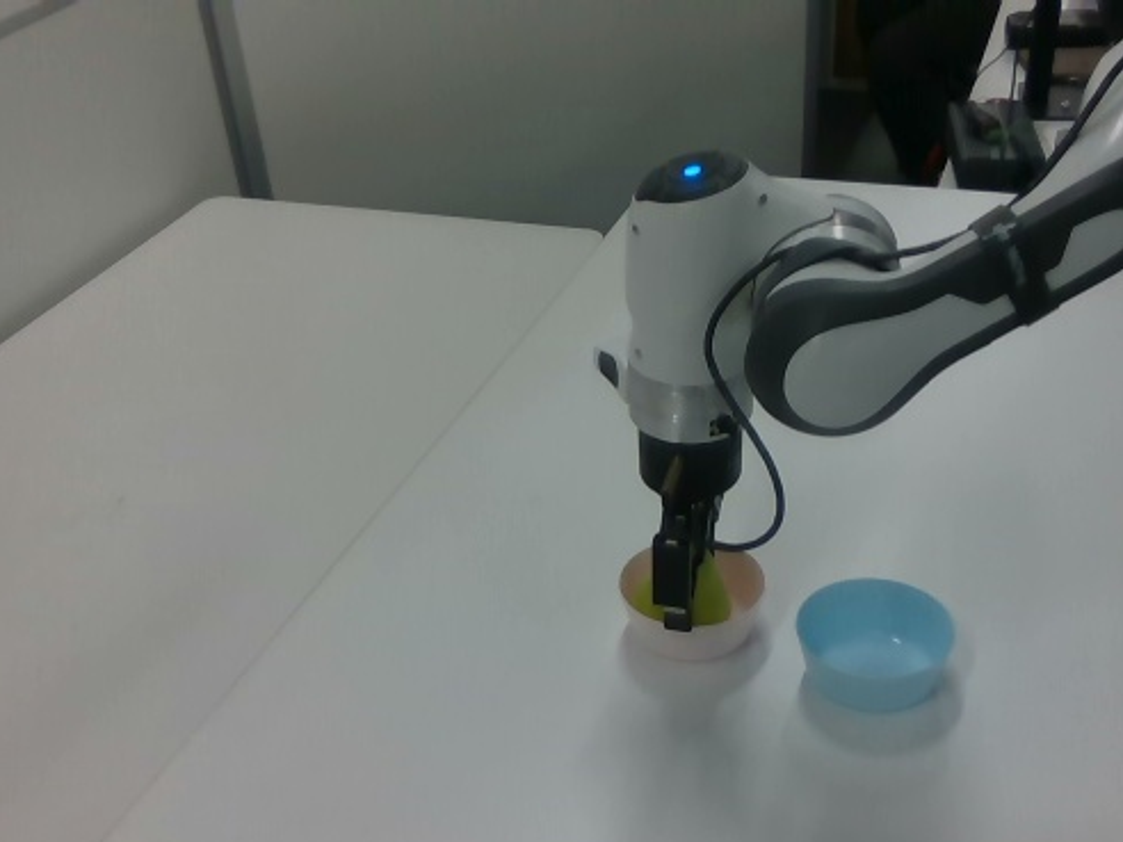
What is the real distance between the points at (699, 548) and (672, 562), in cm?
4.1
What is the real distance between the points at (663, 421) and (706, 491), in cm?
7.0
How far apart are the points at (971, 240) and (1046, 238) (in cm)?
4.0
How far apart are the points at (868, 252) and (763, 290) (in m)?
0.066
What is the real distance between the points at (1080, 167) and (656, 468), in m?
0.341
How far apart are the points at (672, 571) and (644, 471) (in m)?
0.074
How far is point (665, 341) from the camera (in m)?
0.895
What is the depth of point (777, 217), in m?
0.858
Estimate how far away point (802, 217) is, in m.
0.859
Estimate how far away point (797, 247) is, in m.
0.847
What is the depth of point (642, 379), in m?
0.923
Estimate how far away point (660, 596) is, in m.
1.000
